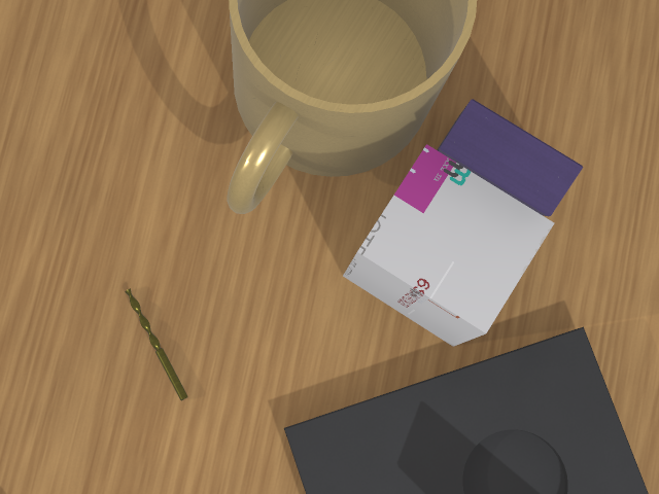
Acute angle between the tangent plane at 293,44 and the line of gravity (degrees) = 90
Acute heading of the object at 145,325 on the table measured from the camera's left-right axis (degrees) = 61
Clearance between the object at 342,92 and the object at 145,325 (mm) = 61
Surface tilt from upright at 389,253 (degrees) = 90
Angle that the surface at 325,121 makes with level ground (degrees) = 90
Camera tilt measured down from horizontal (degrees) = 80
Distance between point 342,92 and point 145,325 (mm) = 130
